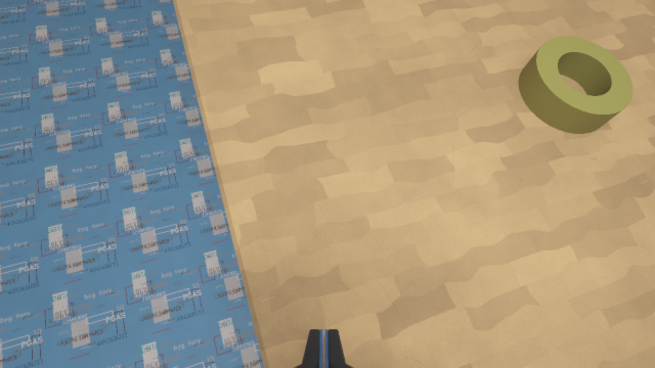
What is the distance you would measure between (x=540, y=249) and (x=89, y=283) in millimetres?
1002

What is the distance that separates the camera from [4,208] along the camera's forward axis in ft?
3.247

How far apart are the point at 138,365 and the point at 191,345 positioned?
113mm

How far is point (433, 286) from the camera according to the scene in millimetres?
187

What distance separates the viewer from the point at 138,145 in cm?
110.7

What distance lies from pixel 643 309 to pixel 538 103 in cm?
11.6

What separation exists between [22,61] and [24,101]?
0.145 m

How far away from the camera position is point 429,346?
17.5 cm

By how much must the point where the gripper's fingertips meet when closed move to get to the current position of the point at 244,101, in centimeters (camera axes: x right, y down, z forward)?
(-4.3, -10.8, 5.8)

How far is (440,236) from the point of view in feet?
0.650

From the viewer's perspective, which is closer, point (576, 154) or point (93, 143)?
point (576, 154)

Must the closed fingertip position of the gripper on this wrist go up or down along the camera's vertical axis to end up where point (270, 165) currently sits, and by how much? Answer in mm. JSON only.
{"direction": "up", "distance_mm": 73}

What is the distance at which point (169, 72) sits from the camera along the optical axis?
1226mm

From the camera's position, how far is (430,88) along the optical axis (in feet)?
0.783

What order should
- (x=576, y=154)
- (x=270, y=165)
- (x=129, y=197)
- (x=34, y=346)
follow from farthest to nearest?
(x=129, y=197)
(x=34, y=346)
(x=576, y=154)
(x=270, y=165)

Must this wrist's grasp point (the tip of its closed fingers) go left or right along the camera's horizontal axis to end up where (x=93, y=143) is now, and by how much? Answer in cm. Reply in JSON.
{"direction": "left", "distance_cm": 62.3}

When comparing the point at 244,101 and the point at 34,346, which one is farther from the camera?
the point at 34,346

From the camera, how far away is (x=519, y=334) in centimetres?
18.2

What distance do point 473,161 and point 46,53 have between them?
54.43 inches

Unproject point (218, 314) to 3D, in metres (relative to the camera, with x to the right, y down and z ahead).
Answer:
(-0.251, 0.301, 0.944)

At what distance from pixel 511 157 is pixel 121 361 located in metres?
0.937

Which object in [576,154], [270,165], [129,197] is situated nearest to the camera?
[270,165]

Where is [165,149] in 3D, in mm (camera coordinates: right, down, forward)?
(-440, -93, 1111)

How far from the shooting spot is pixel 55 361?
86.3 cm

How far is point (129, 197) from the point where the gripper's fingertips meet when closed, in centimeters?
101.2

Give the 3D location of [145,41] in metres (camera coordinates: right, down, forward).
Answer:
(-0.561, -0.441, 1.266)
